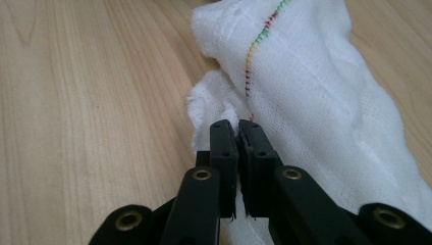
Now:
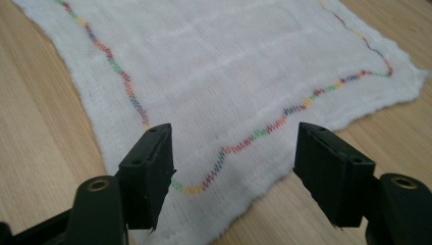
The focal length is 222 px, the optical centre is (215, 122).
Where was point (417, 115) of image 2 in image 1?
out of view
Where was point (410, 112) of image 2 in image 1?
out of view
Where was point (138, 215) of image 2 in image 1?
on the gripper
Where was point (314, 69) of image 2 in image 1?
out of view
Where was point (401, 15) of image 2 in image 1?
out of view
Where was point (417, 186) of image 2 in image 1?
on the gripper
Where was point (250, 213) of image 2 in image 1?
out of view
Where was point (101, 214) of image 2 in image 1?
on the gripper
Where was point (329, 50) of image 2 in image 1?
out of view
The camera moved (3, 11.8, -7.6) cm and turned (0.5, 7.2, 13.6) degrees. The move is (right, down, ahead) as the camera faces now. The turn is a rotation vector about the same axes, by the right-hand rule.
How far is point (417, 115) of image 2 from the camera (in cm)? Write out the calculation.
In image 1: out of view, so can't triangulate
Depth by eye ≈ 18.2 cm
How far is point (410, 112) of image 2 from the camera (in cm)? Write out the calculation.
In image 1: out of view, so can't triangulate
Depth by eye ≈ 18.2 cm
